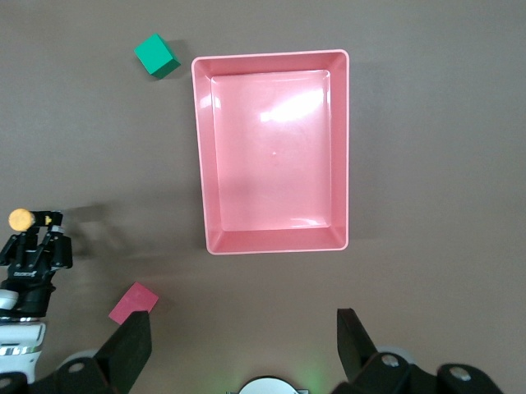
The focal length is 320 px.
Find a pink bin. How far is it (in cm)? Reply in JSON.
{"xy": [271, 56], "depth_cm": 49.3}
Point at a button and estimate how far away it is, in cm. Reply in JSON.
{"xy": [20, 218], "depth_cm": 49.3}
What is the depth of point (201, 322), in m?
0.689
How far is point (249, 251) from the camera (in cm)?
54.8
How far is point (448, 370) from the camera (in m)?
0.097
